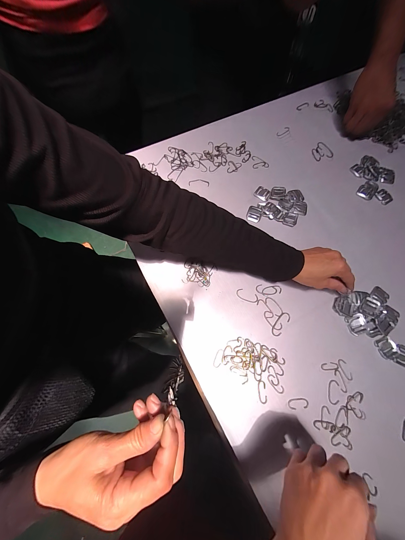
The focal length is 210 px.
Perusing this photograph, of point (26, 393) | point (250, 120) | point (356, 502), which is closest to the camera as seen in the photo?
point (356, 502)

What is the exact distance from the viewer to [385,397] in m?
0.341

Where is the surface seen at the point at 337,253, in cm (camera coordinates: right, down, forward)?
(21.5, -2.6, 32.8)

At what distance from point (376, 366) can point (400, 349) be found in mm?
56

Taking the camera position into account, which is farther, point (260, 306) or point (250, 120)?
point (250, 120)

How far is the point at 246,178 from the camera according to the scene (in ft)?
1.530

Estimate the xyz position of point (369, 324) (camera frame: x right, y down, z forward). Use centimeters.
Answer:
(30.3, 9.8, 37.2)

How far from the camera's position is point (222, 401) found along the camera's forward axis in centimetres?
32.9

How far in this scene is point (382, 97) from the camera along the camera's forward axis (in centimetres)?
44.4

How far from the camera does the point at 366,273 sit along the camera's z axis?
40.4 centimetres

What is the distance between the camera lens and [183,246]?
0.301m

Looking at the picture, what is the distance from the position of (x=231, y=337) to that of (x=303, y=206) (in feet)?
1.050

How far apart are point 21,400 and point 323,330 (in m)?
0.446

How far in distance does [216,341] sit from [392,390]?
0.302m

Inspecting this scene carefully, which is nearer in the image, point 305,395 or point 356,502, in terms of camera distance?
point 356,502

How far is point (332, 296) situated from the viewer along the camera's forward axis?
0.389m

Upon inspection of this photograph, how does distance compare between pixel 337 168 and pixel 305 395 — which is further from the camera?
pixel 337 168

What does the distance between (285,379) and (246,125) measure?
0.590 m

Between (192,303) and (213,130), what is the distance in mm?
444

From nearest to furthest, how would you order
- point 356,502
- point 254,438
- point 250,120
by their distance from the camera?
point 356,502, point 254,438, point 250,120

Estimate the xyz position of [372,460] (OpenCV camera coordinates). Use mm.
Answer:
(258, 288, 313)

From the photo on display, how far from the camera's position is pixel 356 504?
180 mm

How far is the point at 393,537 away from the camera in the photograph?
0.926 ft
